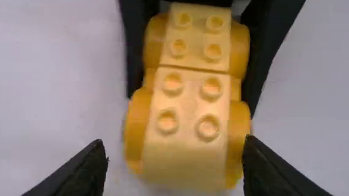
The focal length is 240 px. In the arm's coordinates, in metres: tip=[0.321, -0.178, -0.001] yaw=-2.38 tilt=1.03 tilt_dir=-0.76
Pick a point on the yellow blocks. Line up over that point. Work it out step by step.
Yellow blocks: pixel (188, 129)
Spot straight below the gripper: (175, 155)
Offset right in the image ≈ 0.006 m
Offset up in the image ≈ 0.009 m
Image right, in the arm's axes = (cos(yaw), sin(yaw)) = (cos(-2.38), sin(-2.38)) = (-0.724, -0.690)
Image up, in the arm's axes = (-sin(yaw), cos(yaw)) = (0.690, -0.724)
Move = offset right · image right + offset up · image up = 0.006 · (-0.724, -0.690) + 0.009 · (0.690, -0.724) = (0.002, -0.011) m
Goal = tip + move = (0.321, -0.178) + (0.002, -0.011) = (0.323, -0.189) m
Length of the move = √(0.002² + (-0.011)²) = 0.011 m
Lined up to begin with (within 0.02 m)? 0.011 < 0.02, so yes
